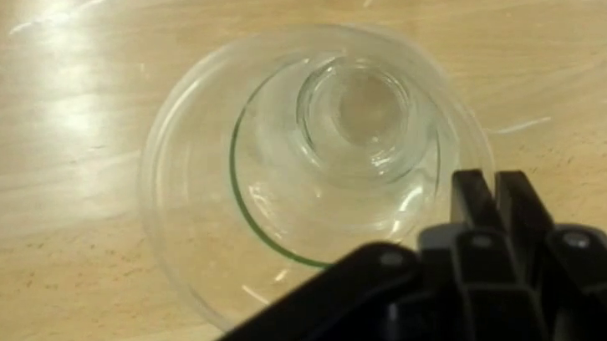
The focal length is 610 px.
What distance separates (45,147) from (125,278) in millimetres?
101

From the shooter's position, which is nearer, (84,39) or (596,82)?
(596,82)

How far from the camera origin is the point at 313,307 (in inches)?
4.12

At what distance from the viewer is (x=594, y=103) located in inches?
14.74

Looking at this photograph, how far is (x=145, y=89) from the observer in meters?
0.42

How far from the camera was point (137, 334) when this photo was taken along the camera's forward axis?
45.3 cm

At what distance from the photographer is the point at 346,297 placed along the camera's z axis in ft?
0.35

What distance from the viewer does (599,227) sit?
15.31 inches

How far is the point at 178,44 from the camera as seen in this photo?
40.8cm

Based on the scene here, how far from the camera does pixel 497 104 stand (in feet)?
1.26

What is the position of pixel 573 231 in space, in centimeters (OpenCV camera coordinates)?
(5.8, 1.3, 12.4)

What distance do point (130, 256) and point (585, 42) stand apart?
333 mm

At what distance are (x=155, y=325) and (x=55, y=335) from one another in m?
0.07

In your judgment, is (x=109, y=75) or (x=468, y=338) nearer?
(x=468, y=338)

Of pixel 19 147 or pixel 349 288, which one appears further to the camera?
pixel 19 147

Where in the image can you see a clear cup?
(261, 166)

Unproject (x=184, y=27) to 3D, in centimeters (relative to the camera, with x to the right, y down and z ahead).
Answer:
(-7.3, -8.9, 40.5)

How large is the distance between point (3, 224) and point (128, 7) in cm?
17.2
